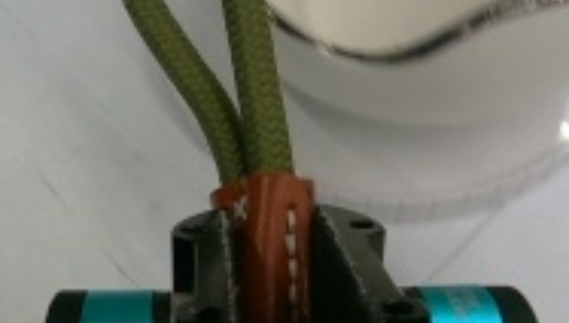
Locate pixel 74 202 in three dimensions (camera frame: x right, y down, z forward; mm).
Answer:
(-73, 14, 223)

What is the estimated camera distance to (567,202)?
0.223 metres

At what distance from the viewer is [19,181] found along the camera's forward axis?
0.228 m

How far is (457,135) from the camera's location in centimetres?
21.9

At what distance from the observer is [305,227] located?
9.9cm

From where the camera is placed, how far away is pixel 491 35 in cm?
15.3

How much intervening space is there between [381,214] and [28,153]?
126mm

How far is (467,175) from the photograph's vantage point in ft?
0.697

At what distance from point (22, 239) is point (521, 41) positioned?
6.38 inches

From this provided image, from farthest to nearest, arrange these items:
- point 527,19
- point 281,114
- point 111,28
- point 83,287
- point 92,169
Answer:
1. point 111,28
2. point 92,169
3. point 83,287
4. point 527,19
5. point 281,114

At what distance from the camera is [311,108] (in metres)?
0.224

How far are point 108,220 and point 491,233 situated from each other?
0.411 ft

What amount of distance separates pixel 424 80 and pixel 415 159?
55 millimetres

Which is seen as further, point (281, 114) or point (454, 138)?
point (454, 138)

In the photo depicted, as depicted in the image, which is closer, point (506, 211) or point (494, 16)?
point (494, 16)

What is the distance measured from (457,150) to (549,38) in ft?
0.215

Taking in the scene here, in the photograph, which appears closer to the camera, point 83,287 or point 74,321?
point 74,321

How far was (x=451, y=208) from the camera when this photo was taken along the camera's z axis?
21.6 cm

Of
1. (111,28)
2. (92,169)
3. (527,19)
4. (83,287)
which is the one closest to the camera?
(527,19)

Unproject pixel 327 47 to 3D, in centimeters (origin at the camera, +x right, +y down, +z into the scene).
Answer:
(1.0, -2.7, 16.7)

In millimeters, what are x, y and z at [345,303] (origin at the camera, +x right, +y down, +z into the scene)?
(7, 18, 83)

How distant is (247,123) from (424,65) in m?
0.071

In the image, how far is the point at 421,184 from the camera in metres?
0.212
